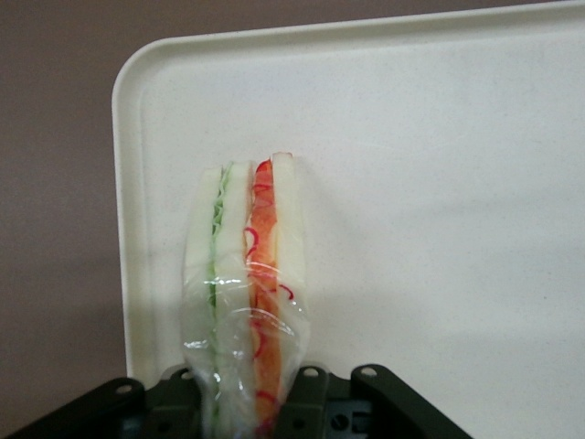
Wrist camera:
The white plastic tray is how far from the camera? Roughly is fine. 191 millimetres from the camera.
